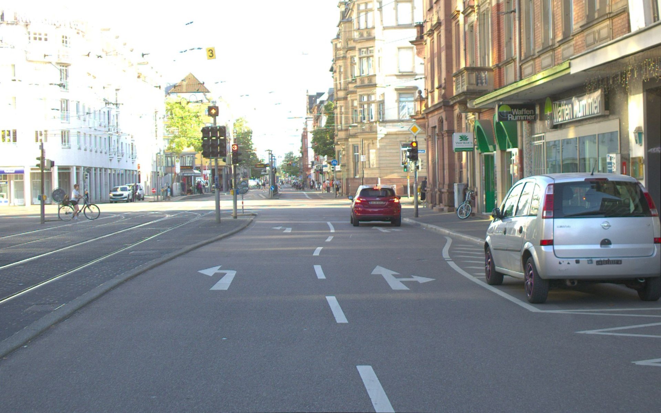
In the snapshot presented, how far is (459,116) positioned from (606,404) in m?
43.4

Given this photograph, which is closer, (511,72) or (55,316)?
(55,316)

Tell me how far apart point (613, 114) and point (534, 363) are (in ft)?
56.6

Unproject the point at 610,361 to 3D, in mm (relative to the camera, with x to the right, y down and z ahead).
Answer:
(2422, 1356, 10124)

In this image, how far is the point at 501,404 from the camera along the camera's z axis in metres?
8.15

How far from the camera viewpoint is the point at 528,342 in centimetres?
1129

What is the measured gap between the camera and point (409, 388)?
872 cm

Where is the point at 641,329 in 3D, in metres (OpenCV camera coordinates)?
(3.26, 1.31, 12.27)

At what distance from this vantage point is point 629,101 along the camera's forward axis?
2565cm

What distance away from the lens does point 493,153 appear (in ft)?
144

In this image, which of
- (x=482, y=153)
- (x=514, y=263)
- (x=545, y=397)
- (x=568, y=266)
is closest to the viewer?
(x=545, y=397)

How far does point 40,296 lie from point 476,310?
5.47m

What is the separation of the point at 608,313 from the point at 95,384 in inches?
274

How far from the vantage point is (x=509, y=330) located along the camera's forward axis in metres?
12.1

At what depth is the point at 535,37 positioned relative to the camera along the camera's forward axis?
36.1 metres

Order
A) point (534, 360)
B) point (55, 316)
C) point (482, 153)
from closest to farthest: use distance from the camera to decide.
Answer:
point (534, 360), point (55, 316), point (482, 153)

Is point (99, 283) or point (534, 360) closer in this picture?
point (534, 360)

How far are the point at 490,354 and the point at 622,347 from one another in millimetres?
1378

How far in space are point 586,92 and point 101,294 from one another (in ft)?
56.8

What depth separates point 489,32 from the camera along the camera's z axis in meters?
43.3

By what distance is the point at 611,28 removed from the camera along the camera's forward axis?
26.7m

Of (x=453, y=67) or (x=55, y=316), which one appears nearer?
(x=55, y=316)

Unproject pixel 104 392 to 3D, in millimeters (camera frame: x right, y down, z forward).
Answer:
(-1603, 1355, 8446)
